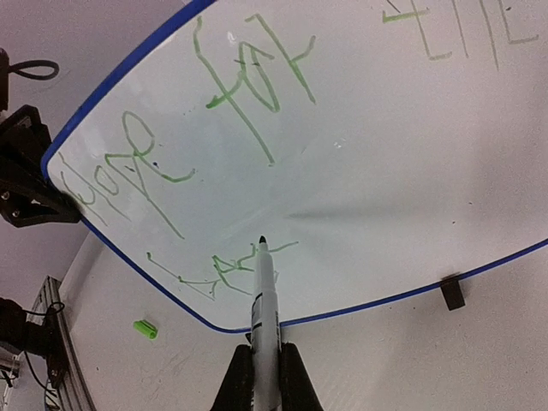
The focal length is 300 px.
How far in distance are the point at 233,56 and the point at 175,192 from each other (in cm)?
7.7

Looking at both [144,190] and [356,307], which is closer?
[144,190]

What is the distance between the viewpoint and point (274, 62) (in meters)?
0.105

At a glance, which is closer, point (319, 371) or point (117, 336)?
point (319, 371)

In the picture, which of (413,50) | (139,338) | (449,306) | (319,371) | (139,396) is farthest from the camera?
(139,338)

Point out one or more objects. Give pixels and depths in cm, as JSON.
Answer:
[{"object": "marker", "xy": [264, 291], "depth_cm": 11.1}, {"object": "green cap", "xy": [145, 328], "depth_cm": 33.1}]

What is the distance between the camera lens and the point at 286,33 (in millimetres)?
97

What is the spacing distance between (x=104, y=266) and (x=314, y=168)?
491 mm

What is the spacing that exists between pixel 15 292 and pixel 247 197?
2.444 feet

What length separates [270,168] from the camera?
0.136 m

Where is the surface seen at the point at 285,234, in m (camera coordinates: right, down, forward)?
(0.010, 0.015, 0.162)

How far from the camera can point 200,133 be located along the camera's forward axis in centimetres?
12.7

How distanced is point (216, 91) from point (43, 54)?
24.52 inches

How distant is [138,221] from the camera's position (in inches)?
6.61

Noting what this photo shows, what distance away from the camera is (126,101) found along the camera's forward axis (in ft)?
0.387

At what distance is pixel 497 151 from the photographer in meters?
0.116

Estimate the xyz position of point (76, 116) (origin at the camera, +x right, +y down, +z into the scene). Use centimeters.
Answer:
(-9.7, -4.6, 12.4)

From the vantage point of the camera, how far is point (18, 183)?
146 millimetres
